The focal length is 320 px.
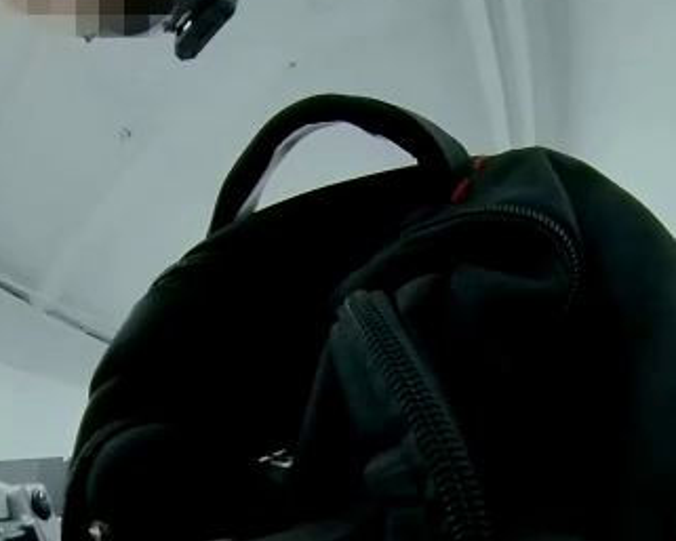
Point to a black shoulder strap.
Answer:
[359, 112]

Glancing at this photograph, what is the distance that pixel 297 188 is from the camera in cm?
276.9

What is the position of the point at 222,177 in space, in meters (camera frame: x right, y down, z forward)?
(-0.914, -0.744, 2.622)

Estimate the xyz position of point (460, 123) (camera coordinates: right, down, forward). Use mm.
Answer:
(833, -1127, 2258)

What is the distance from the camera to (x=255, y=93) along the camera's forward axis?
213.7 cm

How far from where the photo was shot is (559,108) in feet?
5.406

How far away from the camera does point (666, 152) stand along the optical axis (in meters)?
0.830

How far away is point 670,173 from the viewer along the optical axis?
32.71 inches

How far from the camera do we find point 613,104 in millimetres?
1088

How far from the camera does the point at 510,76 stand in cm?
145.4

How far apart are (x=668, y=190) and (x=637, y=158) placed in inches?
9.35

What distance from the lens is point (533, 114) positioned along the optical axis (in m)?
1.525
